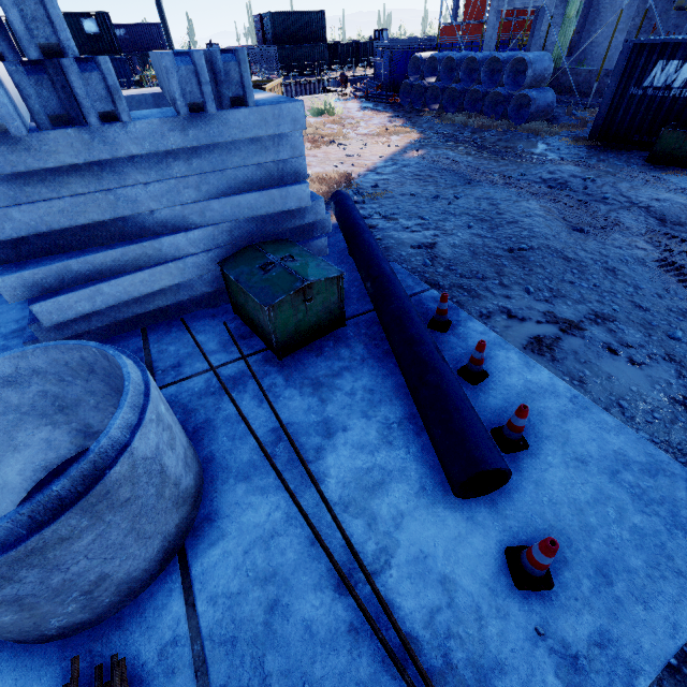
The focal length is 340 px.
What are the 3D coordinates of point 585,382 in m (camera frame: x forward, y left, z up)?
(3.78, -2.67, -0.43)

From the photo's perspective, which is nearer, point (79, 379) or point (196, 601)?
point (196, 601)

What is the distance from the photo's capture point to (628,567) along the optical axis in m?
2.48

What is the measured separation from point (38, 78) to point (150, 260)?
1.83m

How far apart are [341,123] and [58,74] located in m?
15.6

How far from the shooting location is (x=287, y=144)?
435 cm

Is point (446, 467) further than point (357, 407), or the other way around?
point (357, 407)

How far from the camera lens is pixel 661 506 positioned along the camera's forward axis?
2781 millimetres

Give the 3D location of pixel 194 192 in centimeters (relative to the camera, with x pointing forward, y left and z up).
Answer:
(419, 181, 184)

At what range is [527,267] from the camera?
557cm

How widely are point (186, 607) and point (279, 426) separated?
5.08 ft

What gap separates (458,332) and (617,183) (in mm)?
6949

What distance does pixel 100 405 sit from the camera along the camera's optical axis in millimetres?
3121

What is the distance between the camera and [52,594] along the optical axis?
6.40 feet

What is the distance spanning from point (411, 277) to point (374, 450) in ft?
10.5

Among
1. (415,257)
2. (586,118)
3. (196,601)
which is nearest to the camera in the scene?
(196,601)

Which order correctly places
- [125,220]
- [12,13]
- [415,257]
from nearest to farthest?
[12,13] < [125,220] < [415,257]

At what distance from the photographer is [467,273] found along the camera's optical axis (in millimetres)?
5641

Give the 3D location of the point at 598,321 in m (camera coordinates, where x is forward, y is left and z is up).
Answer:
(4.55, -3.38, 0.29)

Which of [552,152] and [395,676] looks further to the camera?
[552,152]

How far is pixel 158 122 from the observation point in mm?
3607

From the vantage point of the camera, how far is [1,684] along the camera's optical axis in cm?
215

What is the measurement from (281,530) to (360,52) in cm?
5606
